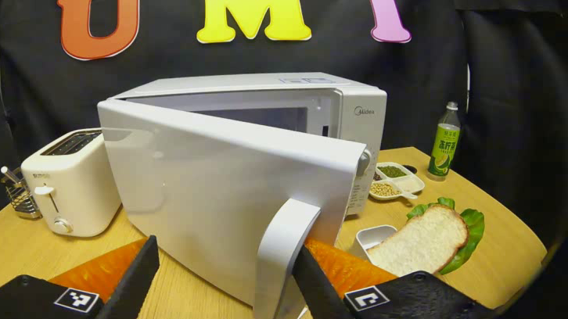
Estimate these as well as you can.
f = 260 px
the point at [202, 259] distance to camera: 24.2 centimeters
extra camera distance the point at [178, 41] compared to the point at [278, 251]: 44.6 centimeters
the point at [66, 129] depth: 54.6 centimeters
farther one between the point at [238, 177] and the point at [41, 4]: The point at [41, 4]
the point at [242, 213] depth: 17.2 centimeters
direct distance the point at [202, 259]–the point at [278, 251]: 15.2 centimeters
